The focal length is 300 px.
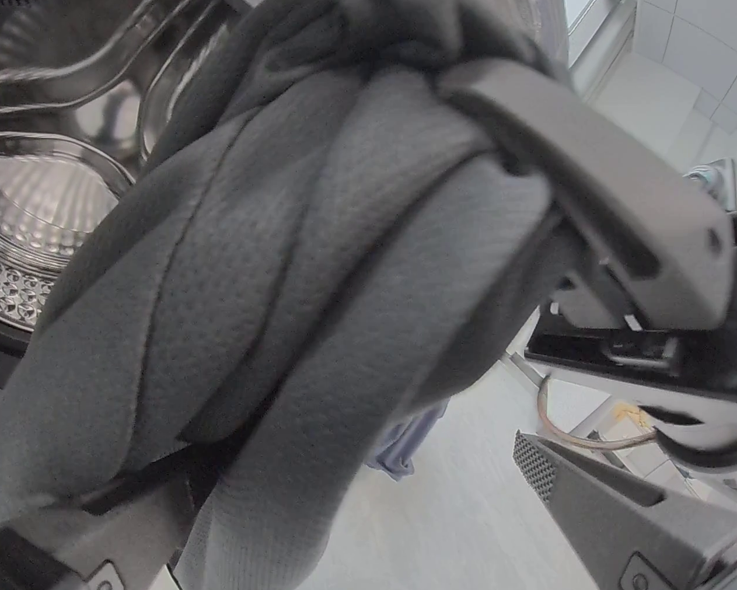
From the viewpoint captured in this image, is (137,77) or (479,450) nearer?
(137,77)

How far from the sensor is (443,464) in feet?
2.968

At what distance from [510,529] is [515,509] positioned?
123 millimetres

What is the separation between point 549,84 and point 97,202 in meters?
0.502

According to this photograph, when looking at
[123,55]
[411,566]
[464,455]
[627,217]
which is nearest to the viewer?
[627,217]

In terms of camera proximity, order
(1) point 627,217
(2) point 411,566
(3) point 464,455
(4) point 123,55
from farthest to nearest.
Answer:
(3) point 464,455
(2) point 411,566
(4) point 123,55
(1) point 627,217

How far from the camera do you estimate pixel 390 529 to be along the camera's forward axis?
0.593m

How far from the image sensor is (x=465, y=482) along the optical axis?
89.1cm

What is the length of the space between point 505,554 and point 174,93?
1.284 meters

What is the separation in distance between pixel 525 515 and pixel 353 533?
769 millimetres

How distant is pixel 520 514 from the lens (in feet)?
2.905

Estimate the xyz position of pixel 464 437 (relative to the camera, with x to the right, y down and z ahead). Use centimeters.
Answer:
(38.6, 57.5, 112.2)

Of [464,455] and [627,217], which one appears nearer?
[627,217]

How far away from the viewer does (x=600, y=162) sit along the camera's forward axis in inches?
1.68

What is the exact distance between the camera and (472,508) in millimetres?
800

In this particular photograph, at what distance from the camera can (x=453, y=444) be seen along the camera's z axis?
40.71 inches

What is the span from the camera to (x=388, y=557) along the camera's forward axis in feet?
1.734

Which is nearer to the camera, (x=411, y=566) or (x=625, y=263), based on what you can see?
(x=625, y=263)

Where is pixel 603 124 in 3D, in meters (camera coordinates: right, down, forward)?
(0.044, -0.032, 0.043)

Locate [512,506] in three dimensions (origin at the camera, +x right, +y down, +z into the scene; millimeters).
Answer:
(524, 770, 906)

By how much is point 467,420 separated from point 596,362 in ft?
4.411

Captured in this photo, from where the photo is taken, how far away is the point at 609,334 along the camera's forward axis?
70 mm

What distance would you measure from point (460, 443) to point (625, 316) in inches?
46.82
